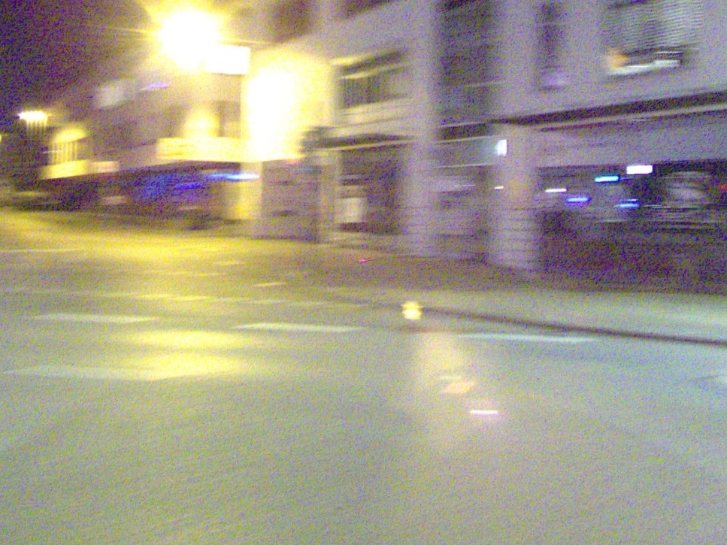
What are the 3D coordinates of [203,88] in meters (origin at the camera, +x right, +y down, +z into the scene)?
(-8.21, -9.05, 37.10)

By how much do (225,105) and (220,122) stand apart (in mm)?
890

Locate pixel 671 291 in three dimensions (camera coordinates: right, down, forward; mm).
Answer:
(5744, 312, 14452)

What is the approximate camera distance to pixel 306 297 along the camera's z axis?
43.3 ft

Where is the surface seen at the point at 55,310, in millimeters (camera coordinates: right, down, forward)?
(-4601, 546, 10951)

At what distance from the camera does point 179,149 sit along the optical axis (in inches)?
1467

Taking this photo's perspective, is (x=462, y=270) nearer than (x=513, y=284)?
No

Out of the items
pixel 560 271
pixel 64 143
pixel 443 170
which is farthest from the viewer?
pixel 64 143

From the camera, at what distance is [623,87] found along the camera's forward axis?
52.8 ft

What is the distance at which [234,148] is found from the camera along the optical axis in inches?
1509

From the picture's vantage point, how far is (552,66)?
17.9 meters

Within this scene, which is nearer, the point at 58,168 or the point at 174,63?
the point at 174,63

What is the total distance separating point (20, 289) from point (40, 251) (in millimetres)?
9237

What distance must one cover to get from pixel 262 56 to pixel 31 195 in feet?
167

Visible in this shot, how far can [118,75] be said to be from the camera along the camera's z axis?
48753 millimetres

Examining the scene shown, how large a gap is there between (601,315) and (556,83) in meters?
8.31

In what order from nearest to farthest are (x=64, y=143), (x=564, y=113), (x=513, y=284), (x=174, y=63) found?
(x=513, y=284)
(x=564, y=113)
(x=174, y=63)
(x=64, y=143)

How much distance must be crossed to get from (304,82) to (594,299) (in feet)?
56.5

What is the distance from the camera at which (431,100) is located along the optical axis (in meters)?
21.4

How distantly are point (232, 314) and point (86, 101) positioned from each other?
51785 millimetres

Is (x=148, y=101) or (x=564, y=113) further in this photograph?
(x=148, y=101)

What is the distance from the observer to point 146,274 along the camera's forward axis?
53.7ft

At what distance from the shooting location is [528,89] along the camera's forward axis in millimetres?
18347
